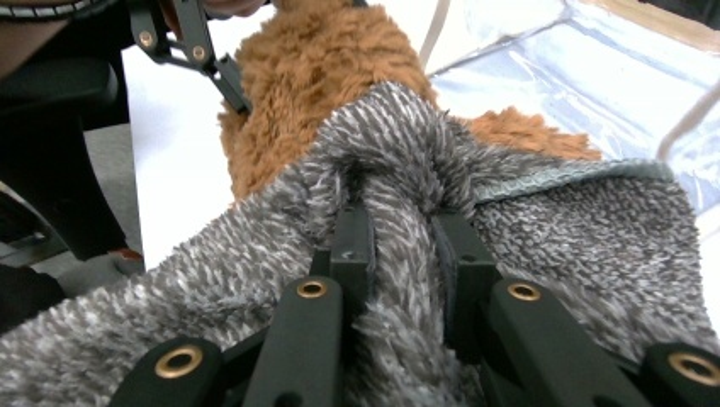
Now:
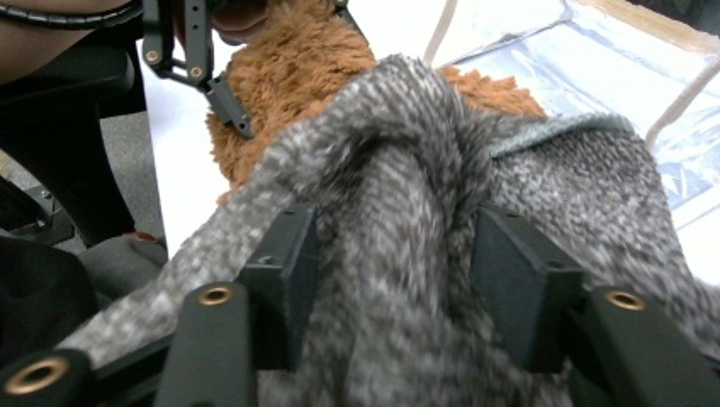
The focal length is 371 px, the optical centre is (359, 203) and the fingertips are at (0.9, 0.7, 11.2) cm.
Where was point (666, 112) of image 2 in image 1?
[682, 121]
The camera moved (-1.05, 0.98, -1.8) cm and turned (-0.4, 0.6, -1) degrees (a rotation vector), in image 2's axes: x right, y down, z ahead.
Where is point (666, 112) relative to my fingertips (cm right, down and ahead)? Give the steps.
In image 1: (682, 121)
Lens distortion: small
Without the rotation = (682, 121) rotated by (0.4, -0.6, 1) degrees = (677, 125)
Shift in y = 125 - 112 = 13 px
Pixels from centre = 125 - 203 = -78 px
Depth = (focal length × move down - pixels from centre × move ahead) / shift = (371 × 0.98 - (-78) × (-1.8)) / 13 = (363.58 - 140.4) / 13 = 223.18 / 13 = 17.2 cm
Right of the camera ≈ 14.4 cm
Down from the camera ≈ -4.3 cm
From the fingertips = (right, down, depth) - fingertips = (14.4, -4.3, 17.2) - (0.9, 0.7, 11.2) = (13.5, -5.0, 6.0) cm
Between the fingers? no
